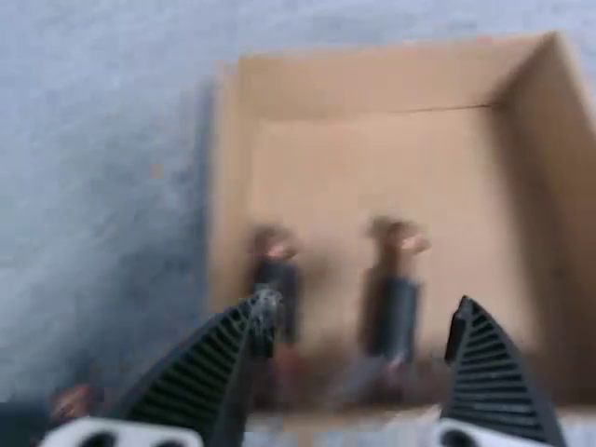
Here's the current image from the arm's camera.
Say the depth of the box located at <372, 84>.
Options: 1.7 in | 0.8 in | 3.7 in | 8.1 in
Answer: 8.1 in
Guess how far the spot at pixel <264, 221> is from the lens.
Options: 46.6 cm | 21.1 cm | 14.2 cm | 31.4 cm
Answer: 21.1 cm
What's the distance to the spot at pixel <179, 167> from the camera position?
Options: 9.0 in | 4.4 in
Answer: 9.0 in
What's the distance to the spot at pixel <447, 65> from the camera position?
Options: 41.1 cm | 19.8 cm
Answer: 19.8 cm
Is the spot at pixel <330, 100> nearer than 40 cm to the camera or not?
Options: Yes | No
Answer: Yes
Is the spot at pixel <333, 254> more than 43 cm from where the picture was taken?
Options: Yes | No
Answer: No
